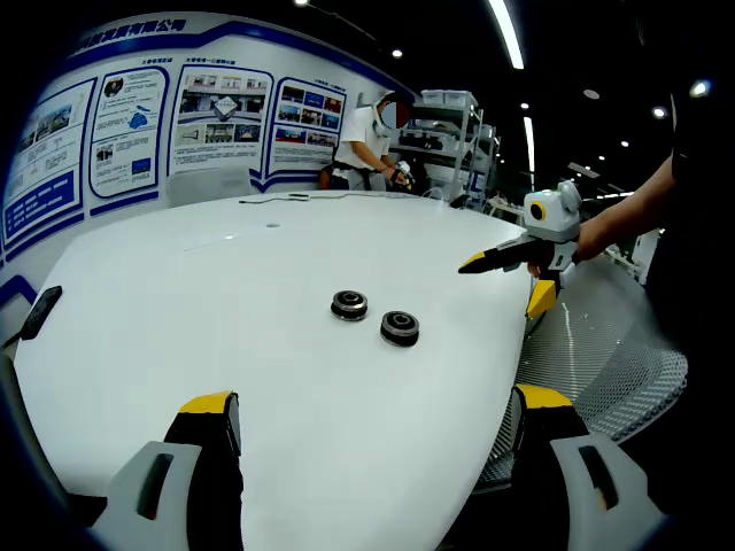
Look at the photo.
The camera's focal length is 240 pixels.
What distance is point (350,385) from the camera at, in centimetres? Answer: 19.8 centimeters
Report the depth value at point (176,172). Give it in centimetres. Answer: 137.8 centimeters
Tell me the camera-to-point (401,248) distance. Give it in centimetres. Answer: 55.2 centimeters
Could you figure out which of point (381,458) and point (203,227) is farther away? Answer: Point (203,227)
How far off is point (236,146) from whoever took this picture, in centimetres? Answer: 172.5 centimeters
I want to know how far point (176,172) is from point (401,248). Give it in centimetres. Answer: 206.0 centimeters
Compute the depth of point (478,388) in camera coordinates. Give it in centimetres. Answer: 20.6 centimeters
